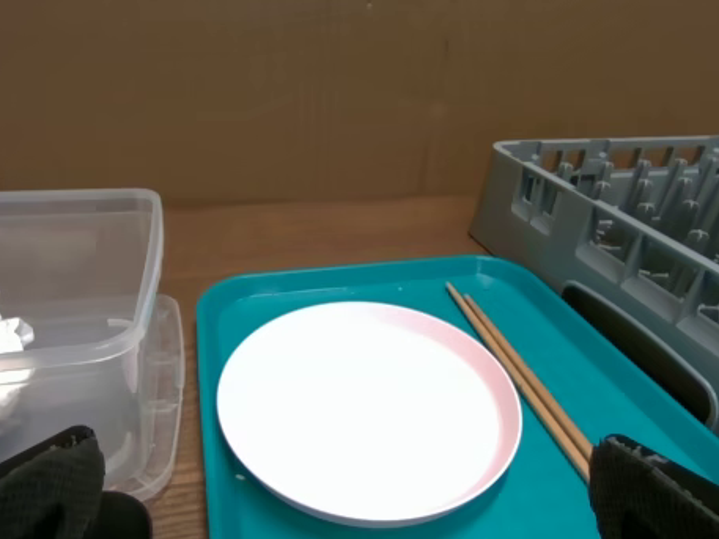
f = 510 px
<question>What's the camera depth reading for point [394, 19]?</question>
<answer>about 55.5 cm</answer>
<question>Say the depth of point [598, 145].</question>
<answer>about 59.4 cm</answer>
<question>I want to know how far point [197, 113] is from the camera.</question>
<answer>about 54.5 cm</answer>
